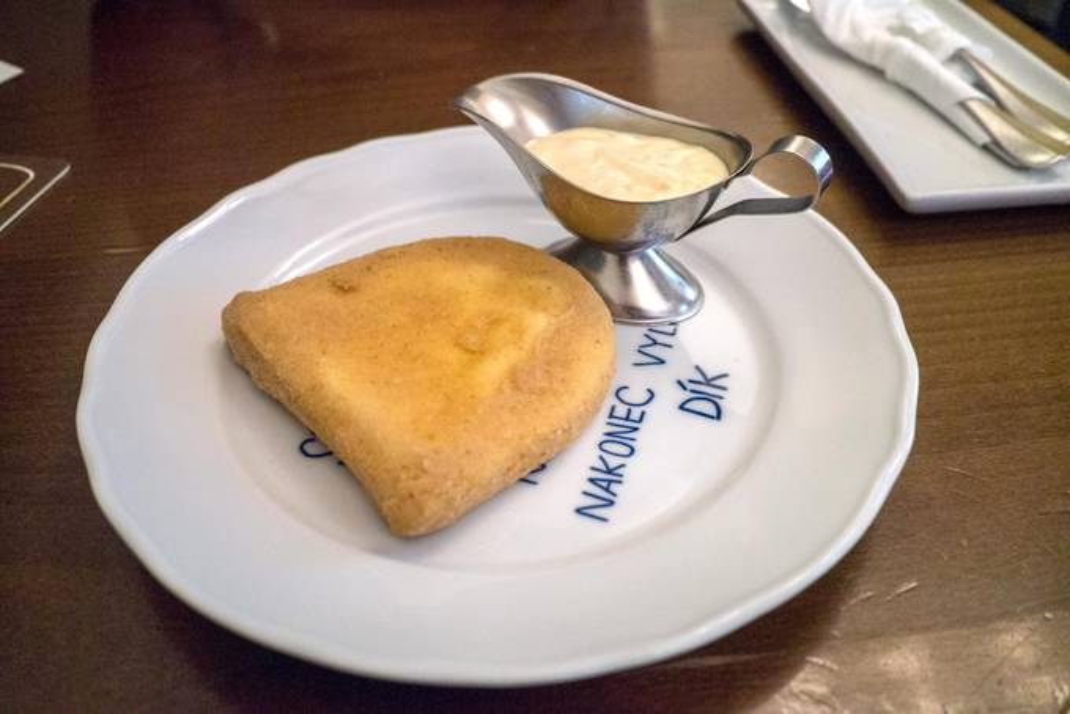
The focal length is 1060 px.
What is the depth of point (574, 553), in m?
0.287
